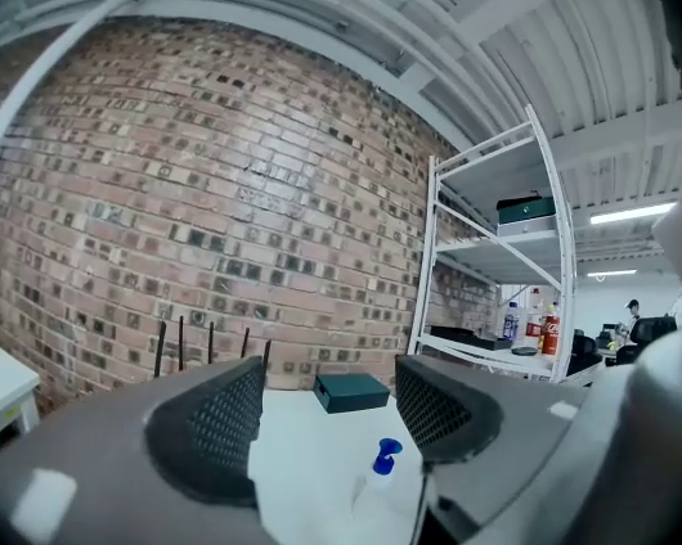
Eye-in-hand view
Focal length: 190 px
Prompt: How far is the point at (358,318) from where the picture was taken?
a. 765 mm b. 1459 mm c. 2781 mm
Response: a

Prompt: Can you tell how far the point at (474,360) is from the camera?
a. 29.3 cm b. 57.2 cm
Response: b

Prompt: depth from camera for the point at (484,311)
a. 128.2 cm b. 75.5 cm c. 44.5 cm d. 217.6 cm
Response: a

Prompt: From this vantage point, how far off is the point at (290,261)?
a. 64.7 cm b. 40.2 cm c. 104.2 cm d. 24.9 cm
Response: a

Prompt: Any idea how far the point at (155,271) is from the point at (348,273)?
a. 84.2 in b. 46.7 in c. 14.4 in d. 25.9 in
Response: d

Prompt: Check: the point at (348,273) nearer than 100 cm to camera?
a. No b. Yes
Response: b

